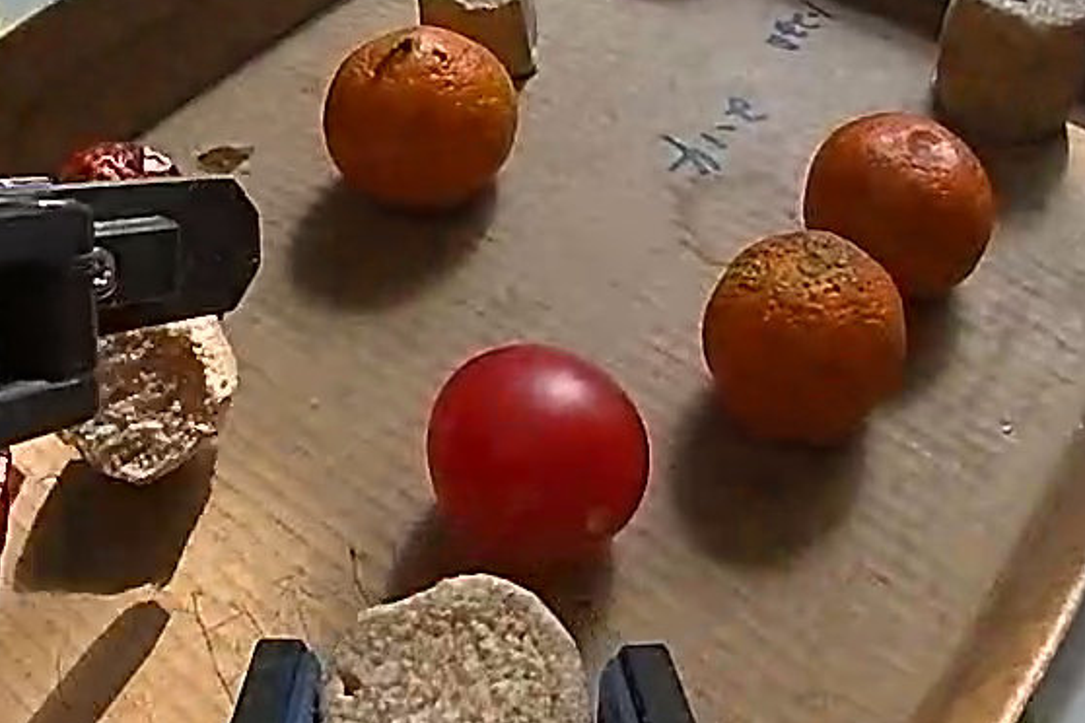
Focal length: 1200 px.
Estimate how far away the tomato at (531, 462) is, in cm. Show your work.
Real size ~ 3.0 cm
Opposite edges: (426, 462), (650, 462)
Size in pixels = 650 - 426 = 224 px
Distance from the camera = focal length * real size / size in pixels = 1200 * 3.0 / 224 = 16.1 cm
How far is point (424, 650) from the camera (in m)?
0.120
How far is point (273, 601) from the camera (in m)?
0.170
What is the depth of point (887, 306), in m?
0.166
